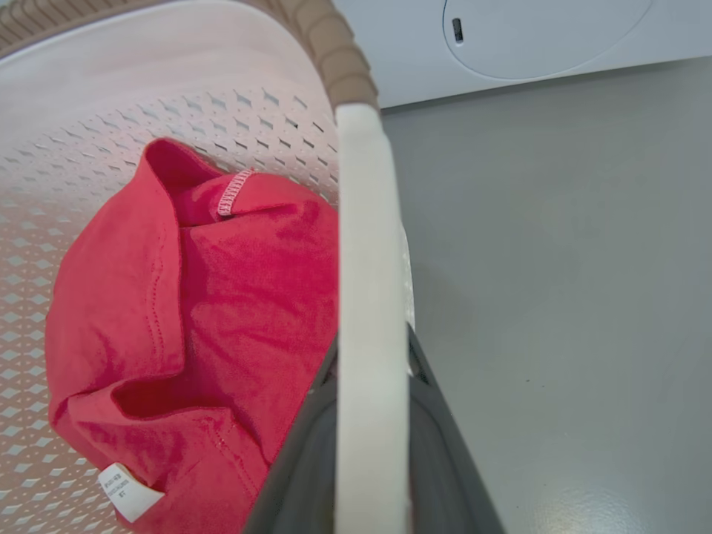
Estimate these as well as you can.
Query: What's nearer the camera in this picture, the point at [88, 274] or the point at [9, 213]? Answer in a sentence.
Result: Between the point at [88, 274] and the point at [9, 213], the one more in the foreground is the point at [88, 274].
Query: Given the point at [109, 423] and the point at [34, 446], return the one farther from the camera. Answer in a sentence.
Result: Between the point at [34, 446] and the point at [109, 423], the one that lies farther from the camera is the point at [34, 446].
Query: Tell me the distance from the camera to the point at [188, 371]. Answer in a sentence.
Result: The point at [188, 371] is at a depth of 16 centimetres.
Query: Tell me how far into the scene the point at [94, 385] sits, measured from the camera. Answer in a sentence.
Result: Seen from the camera, the point at [94, 385] lies at a depth of 16 centimetres.
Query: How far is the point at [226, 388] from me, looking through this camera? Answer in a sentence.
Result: The depth at the point at [226, 388] is 16 centimetres.
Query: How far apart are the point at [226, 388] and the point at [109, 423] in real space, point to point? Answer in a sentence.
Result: In the real scene, the point at [226, 388] and the point at [109, 423] are separated by 5 centimetres, point to point.
